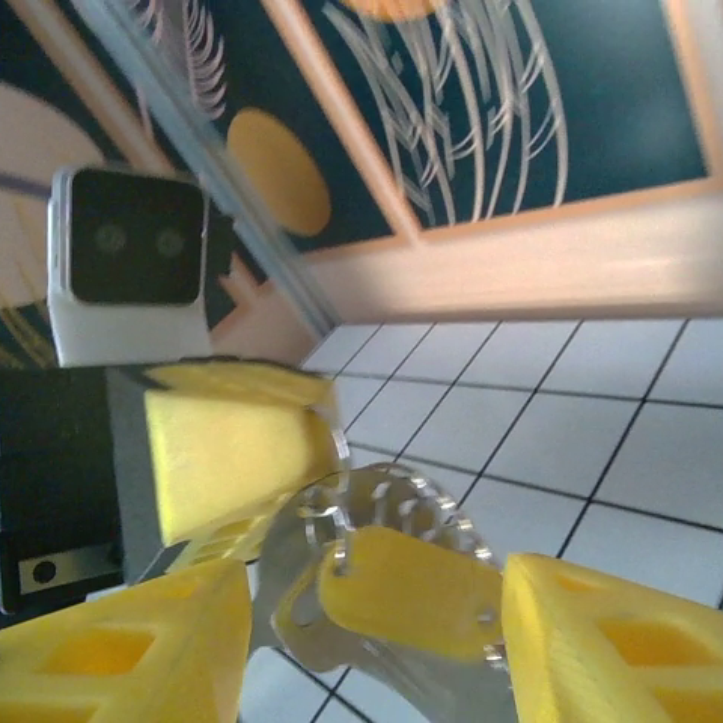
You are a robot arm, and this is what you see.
If the picture were reflected across its vertical centre line, is the silver blade near [291, 636] then to the left or right of the yellow-headed key near [413, 591]?
=> right
Reading the scene left to right like a line of text, which comes first, the silver blade near [291, 636] or the yellow-headed key near [413, 591]?
=> the silver blade
